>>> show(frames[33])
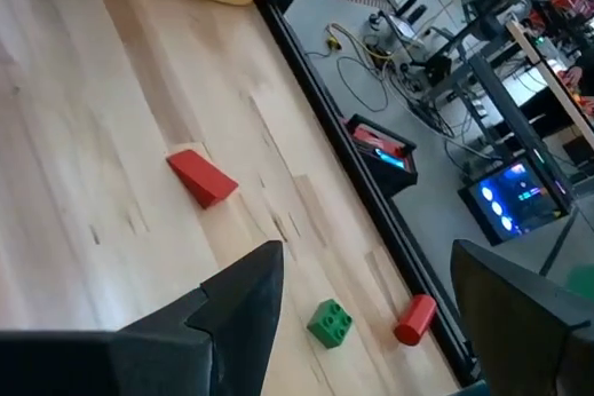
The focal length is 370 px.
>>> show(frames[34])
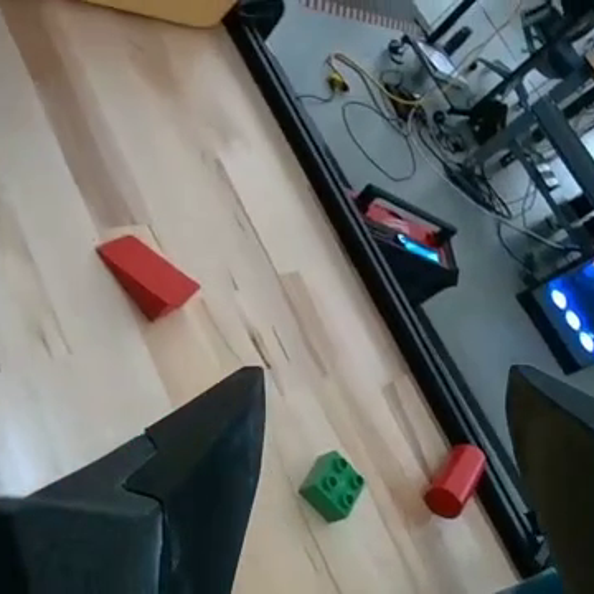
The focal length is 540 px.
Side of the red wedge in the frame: left.
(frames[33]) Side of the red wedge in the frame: left.
